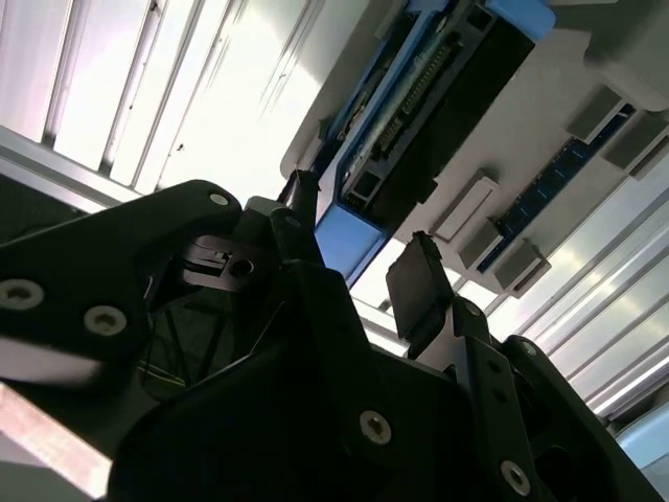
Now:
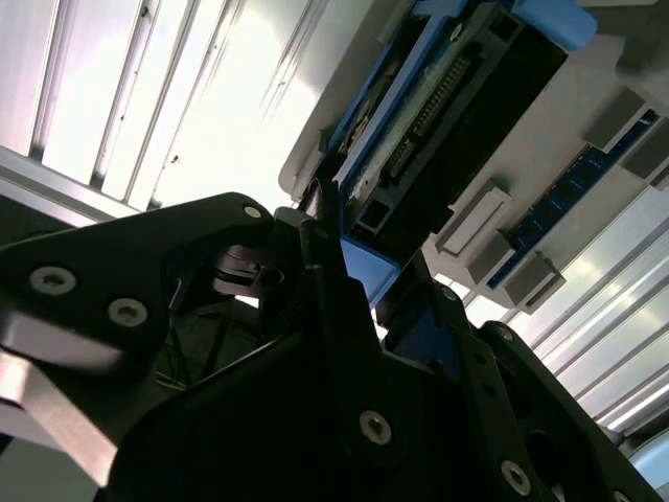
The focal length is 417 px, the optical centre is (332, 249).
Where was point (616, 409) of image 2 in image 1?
[601, 393]
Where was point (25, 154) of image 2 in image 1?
[38, 140]
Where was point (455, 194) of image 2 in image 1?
[439, 167]
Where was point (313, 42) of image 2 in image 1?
[312, 37]
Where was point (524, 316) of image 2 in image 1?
[512, 300]
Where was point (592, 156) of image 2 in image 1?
[575, 147]
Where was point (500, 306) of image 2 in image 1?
[489, 292]
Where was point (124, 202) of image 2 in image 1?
[131, 188]
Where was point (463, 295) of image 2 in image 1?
[455, 281]
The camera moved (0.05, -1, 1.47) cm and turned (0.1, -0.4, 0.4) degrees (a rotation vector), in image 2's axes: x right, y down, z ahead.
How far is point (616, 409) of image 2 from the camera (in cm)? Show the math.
Same point in image 1: (601, 393)
Lens distortion: small
Without the rotation = (601, 393) rotated by (-0.1, 0.4, -0.4) degrees = (606, 393)
Parallax in y = 393 - 409 = -16 px
Pixels from centre = 393 - 249 = 144 px
Depth = (focal length × move down - pixels from centre × move ahead) / parallax = (417 × (-1) - 144 × 1.47) / (-16) = (-417 - 211.68) / (-16) = -628.68 / (-16) = 39.3 cm
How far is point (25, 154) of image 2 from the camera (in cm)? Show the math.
Same point in image 1: (38, 140)
Lens distortion: small
Without the rotation = (38, 140) rotated by (-0.1, 0.4, -0.4) degrees = (42, 143)
Parallax in x = 42 - 25 = 17 px
Pixels from centre = 42 - 332 = -290 px
Depth = (focal length × move right - pixels from centre × move ahead) / parallax = (417 × 0.05 - (-290) × 1.47) / 17 = (20.85 - (-426.3)) / 17 = 447.15 / 17 = 26.3 cm
